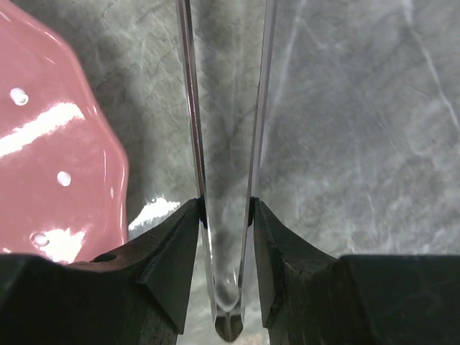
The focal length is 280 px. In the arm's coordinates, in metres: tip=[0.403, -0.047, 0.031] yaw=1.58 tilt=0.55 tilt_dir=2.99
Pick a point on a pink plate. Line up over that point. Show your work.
Pink plate: pixel (65, 161)
Going straight down, the gripper lands at: (223, 191)
Error right in the image ≈ -0.081 m
Error up in the image ≈ 0.025 m
Image right, in the arm's axes = (cos(yaw), sin(yaw)) = (cos(1.58), sin(1.58)) = (-0.009, 1.000)
Image up, in the arm's axes = (-sin(yaw), cos(yaw)) = (-1.000, -0.009)
Move = error right × image right + error up × image up = -0.081 × (-0.009, 1.000) + 0.025 × (-1.000, -0.009) = (-0.024, -0.081) m
New position = tip + move = (0.403, -0.047) + (-0.024, -0.081) = (0.379, -0.128) m
Distance to move = √((-0.024)² + (-0.081)²) = 0.084 m
Lined up already (within 0.02 m)? 0.084 ≥ 0.02, so no
